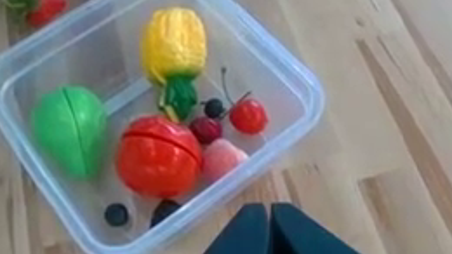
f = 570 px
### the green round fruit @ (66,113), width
Approximately 4.8 cm

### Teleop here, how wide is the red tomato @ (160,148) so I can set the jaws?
Approximately 5.2 cm

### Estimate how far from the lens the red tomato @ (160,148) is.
Approximately 35.1 cm

